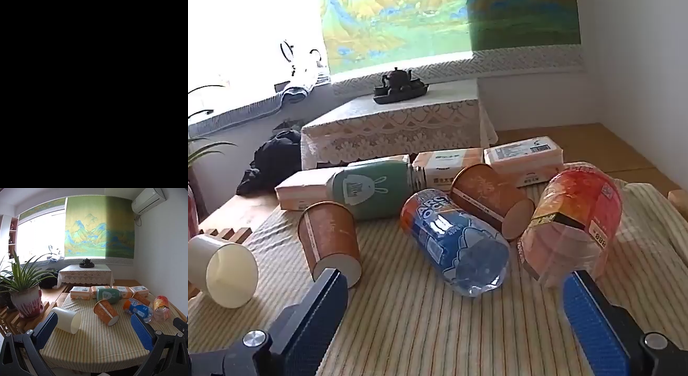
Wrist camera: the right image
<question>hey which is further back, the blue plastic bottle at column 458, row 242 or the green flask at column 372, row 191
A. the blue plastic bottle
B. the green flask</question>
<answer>B</answer>
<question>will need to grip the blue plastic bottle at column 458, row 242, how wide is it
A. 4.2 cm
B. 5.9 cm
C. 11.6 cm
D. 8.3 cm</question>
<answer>B</answer>
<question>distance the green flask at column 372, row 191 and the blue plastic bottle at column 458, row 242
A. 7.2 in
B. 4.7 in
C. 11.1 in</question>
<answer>A</answer>
